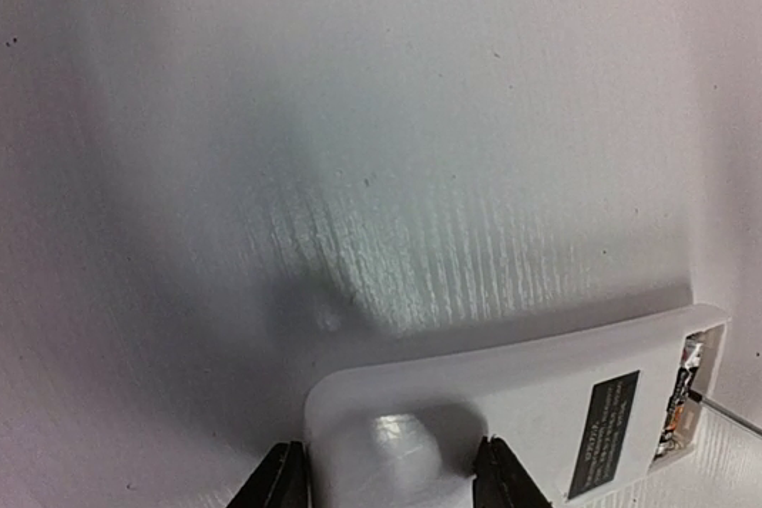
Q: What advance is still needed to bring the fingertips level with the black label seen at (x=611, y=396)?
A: 15mm
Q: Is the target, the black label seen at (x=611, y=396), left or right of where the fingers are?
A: right
